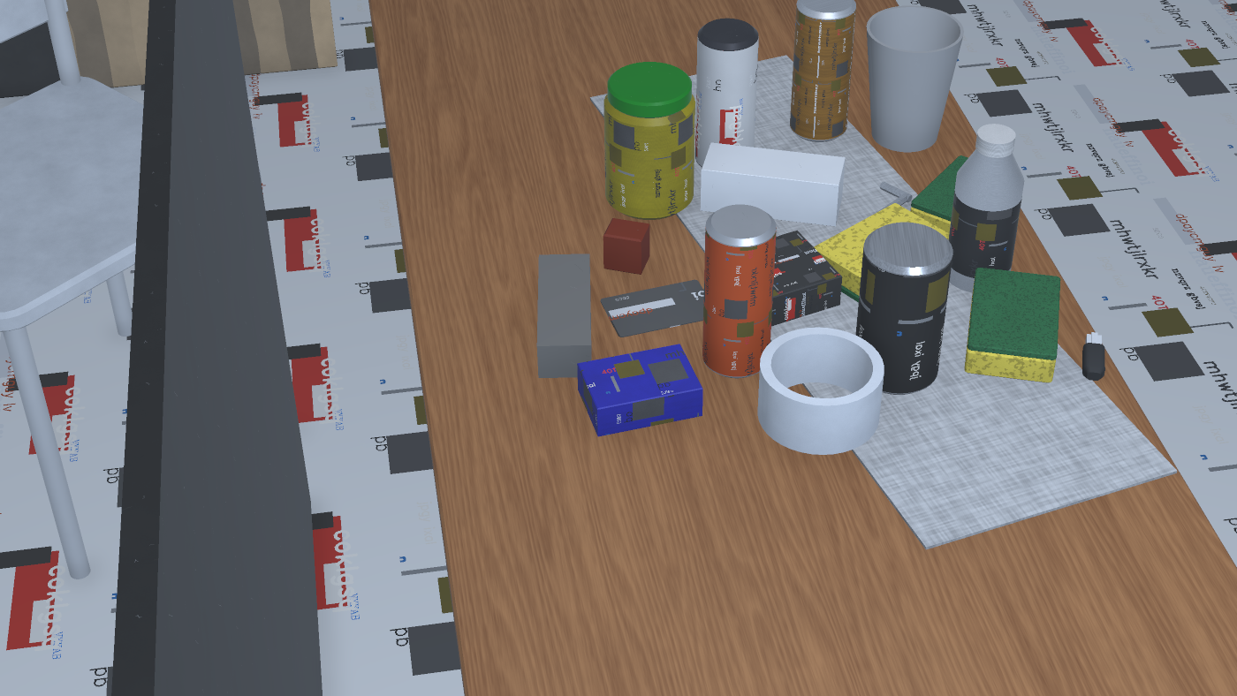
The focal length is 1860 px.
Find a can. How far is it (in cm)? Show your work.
Pixel: (738, 289)
Edge pixels: (737, 377), (741, 205)
Size in pixels = sqrt((741 - 737)**2 + (377 - 205)**2) = 172 px
Physical size ~ 13.9 cm
Depth = focal length * physical size / size in pixels = 1860 * 13.9 / 172 = 150.3 cm
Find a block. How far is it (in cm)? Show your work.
Pixel: (563, 314)
Edge pixels: (537, 316), (590, 315)
Size in pixels = sqrt((590 - 537)**2 + (316 - 315)**2) = 53 px
Physical size ~ 4.2 cm
Depth = focal length * physical size / size in pixels = 1860 * 4.2 / 53 = 147.4 cm
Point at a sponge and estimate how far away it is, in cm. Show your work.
Pixel: (1013, 325)
Edge pixels: (969, 320), (1058, 330)
Size in pixels = sqrt((1058 - 969)**2 + (330 - 320)**2) = 90 px
Physical size ~ 6.9 cm
Depth = focal length * physical size / size in pixels = 1860 * 6.9 / 90 = 142.6 cm
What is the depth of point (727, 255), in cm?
138.1
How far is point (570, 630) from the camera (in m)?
1.252
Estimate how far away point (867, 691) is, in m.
1.208
